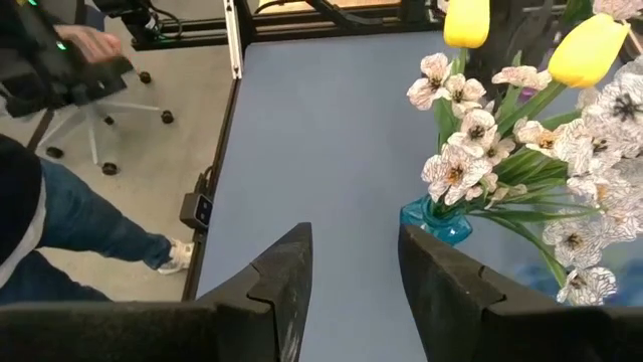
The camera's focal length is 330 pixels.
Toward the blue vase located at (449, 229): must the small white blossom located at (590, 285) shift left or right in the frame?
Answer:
Left.
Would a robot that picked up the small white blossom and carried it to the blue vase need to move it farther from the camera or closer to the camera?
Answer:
Farther.
